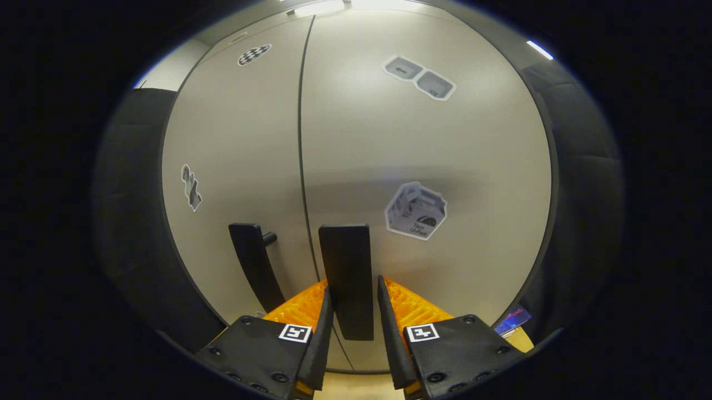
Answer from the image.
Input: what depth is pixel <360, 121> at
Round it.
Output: Approx. 12 centimeters.
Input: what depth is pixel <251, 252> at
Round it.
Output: Approx. 12 centimeters.
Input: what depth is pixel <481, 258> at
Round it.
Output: Approx. 14 centimeters.
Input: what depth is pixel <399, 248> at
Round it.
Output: Approx. 14 centimeters.
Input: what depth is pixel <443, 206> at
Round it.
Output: Approx. 13 centimeters.
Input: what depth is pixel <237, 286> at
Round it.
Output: Approx. 18 centimeters.
